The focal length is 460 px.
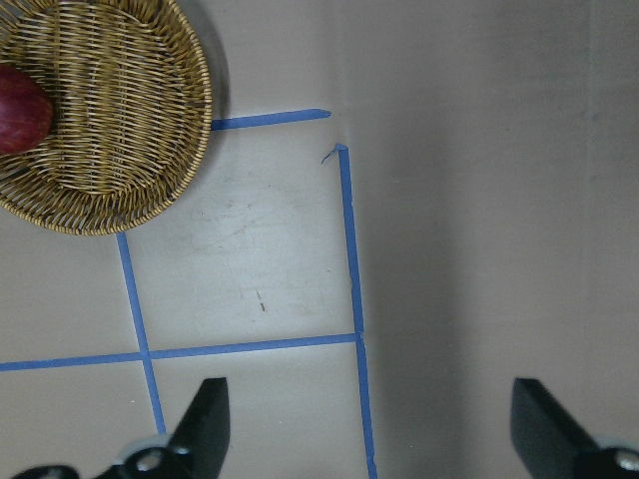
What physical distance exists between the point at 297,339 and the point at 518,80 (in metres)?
0.346

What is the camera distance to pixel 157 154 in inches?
18.04

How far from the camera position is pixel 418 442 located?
1.753 feet

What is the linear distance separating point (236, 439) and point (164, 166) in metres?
0.323

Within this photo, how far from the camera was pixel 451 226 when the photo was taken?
1.554 ft

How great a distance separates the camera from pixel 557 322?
0.495 m

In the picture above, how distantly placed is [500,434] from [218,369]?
331 mm

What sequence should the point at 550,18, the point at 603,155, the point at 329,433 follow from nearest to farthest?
1. the point at 550,18
2. the point at 603,155
3. the point at 329,433

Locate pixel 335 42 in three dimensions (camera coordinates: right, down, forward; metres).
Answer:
(0.011, -0.185, 0.435)

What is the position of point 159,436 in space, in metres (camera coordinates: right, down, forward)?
(-0.191, 0.230, 0.534)

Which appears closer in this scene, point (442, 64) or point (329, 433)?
point (442, 64)

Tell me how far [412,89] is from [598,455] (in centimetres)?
38.9

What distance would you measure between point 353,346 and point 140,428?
27.1 centimetres

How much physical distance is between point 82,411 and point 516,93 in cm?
58.5

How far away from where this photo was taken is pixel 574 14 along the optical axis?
42.5cm

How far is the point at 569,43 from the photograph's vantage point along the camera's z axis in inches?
16.95

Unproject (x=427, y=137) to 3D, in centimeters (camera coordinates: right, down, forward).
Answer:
(10.2, -10.0, 45.4)

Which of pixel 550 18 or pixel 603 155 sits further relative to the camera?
pixel 603 155

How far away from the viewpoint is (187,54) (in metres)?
0.416

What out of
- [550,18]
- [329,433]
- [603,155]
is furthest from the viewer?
[329,433]

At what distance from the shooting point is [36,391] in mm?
531

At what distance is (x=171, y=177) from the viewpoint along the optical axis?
44.5cm
